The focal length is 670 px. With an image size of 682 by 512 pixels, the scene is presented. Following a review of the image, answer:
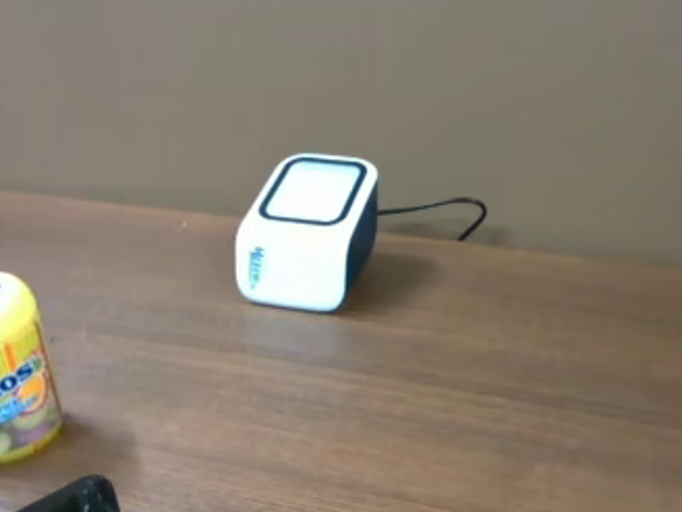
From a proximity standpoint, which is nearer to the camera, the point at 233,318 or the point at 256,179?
the point at 233,318

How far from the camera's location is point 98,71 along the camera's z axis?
726 mm

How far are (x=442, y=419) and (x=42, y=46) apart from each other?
58.2 centimetres

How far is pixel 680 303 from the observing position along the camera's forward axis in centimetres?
51.3

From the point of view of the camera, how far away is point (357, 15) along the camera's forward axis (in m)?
0.608

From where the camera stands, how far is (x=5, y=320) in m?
0.362

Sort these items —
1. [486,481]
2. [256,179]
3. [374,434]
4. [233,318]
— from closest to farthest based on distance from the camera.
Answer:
[486,481]
[374,434]
[233,318]
[256,179]

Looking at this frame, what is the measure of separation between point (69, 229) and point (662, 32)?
576 mm

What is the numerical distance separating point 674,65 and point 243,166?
423 millimetres

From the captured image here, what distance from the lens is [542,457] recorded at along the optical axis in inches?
14.39

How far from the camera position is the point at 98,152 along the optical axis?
0.767 metres

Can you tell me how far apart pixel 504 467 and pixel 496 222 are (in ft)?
1.054

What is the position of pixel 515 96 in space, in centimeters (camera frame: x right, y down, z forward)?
(15.6, -14.2, 58.4)

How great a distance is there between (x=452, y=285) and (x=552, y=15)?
0.795 feet

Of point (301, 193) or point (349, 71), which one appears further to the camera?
point (349, 71)

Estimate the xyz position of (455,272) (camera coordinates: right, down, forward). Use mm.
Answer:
(100, 14, 579)

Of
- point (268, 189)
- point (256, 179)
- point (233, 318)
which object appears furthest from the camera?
point (256, 179)

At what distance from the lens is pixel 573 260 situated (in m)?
0.598

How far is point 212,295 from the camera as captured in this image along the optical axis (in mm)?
560

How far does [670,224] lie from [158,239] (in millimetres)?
478

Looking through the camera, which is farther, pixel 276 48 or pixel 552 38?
pixel 276 48

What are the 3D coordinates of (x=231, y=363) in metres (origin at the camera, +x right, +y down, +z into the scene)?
(-0.071, 0.072, 0.467)

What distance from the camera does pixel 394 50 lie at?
0.608 m
